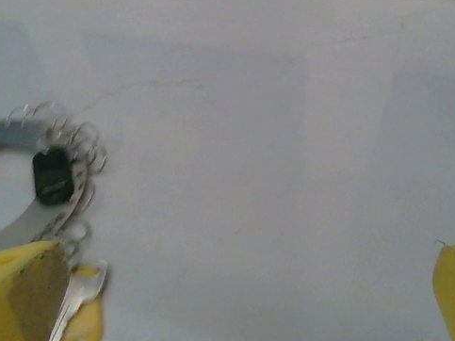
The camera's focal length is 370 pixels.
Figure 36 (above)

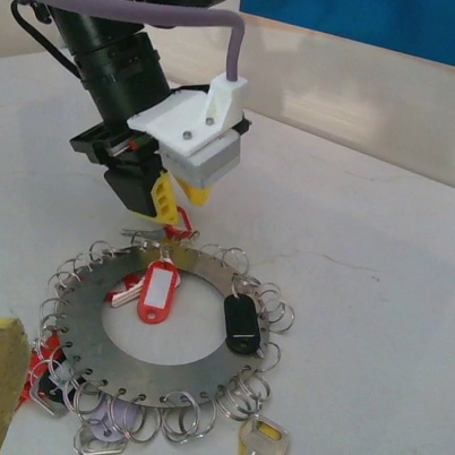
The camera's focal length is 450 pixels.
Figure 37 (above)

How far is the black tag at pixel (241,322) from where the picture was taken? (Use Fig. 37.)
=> 0.295 metres
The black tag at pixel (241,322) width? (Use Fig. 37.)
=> 0.022 metres
